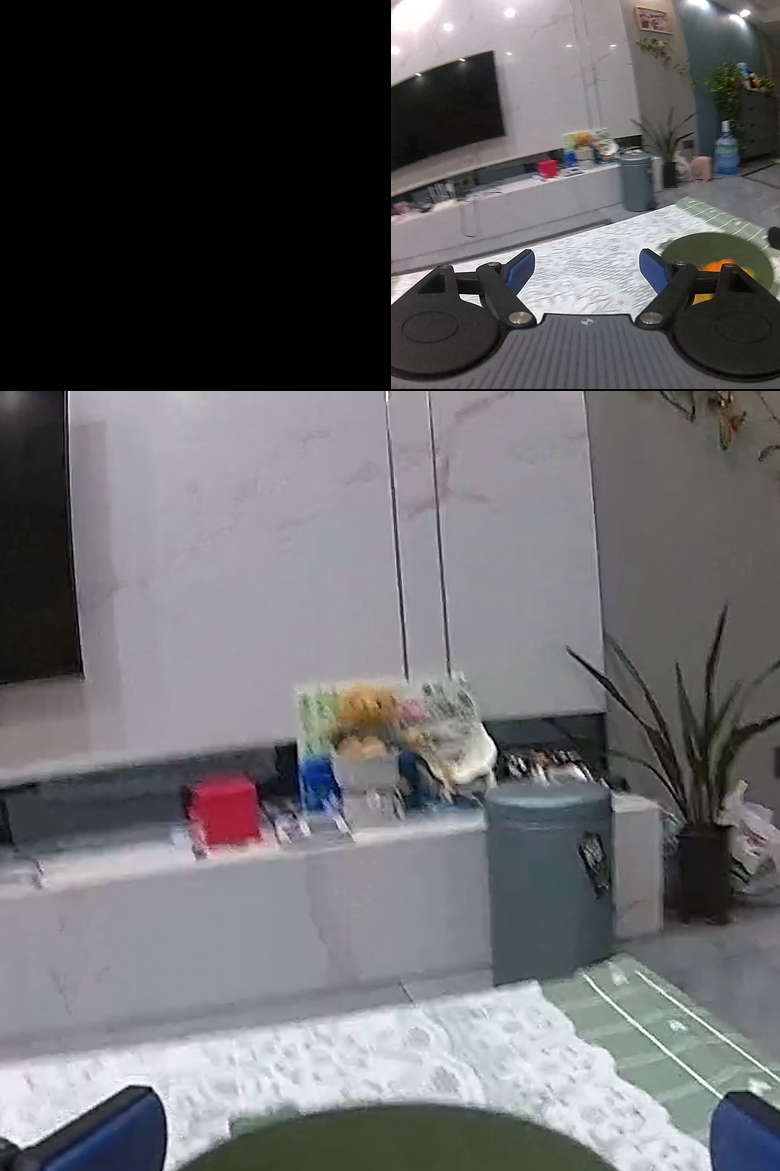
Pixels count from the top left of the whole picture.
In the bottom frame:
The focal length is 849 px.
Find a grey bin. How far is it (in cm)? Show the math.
Location: (551, 879)
Edges: (489, 885), (613, 878)
Apparent size = √((613 - 489)² + (885 - 878)²) = 124 px
Physical size ≈ 23.6 cm
Depth = focal length × physical size / apparent size = 849 × 23.6 / 124 = 161.6 cm
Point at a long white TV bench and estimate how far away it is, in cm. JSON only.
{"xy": [114, 913], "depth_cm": 156.9}
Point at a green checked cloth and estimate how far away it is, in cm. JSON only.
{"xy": [680, 1050], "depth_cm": 55.8}
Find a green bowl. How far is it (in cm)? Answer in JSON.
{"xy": [511, 1151], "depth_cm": 35.2}
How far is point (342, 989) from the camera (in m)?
1.740
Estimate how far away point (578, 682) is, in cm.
199.7
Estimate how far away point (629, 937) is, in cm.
190.9
